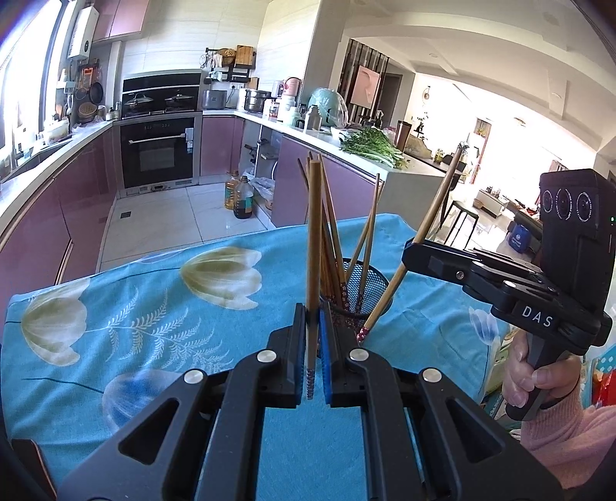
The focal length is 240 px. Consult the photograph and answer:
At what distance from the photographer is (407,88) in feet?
11.204

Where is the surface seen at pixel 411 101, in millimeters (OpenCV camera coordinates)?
(1903, -2773, 3552)

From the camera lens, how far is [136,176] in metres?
1.747

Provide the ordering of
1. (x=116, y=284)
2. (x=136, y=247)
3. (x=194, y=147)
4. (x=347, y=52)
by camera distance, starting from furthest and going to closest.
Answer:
(x=347, y=52) → (x=194, y=147) → (x=136, y=247) → (x=116, y=284)

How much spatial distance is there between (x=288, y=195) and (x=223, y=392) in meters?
1.400

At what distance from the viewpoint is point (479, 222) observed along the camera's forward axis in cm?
332.4

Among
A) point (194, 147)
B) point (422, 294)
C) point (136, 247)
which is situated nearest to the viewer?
point (422, 294)

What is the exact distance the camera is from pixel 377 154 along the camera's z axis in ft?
2.836

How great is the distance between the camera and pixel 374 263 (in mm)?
444

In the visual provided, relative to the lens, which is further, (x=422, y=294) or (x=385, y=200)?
(x=385, y=200)

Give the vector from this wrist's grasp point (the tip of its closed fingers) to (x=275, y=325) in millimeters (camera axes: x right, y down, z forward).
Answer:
(-46, 63, 161)

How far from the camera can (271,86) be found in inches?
75.04

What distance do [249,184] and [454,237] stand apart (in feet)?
8.264

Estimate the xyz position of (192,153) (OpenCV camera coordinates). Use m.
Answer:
(-1.146, -0.926, 1.965)

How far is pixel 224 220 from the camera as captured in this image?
1799mm

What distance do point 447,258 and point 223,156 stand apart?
245.3 centimetres

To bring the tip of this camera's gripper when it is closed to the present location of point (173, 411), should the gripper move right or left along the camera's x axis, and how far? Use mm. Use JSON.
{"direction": "left", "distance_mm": 42}

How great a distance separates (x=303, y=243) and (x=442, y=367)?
0.313m

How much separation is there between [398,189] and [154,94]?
238.2 cm

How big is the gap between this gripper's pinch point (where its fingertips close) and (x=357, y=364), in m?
0.060

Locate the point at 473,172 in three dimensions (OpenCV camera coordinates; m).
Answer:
(3.972, -1.873, 4.585)

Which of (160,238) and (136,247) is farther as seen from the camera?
(160,238)

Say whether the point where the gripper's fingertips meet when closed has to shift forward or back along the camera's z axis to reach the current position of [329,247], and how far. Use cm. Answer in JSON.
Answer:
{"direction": "forward", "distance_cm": 11.2}

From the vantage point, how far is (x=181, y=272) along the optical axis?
1.010 ft

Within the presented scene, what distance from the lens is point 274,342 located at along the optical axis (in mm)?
90

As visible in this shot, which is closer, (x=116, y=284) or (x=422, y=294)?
(x=116, y=284)

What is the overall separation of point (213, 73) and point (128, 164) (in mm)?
1333
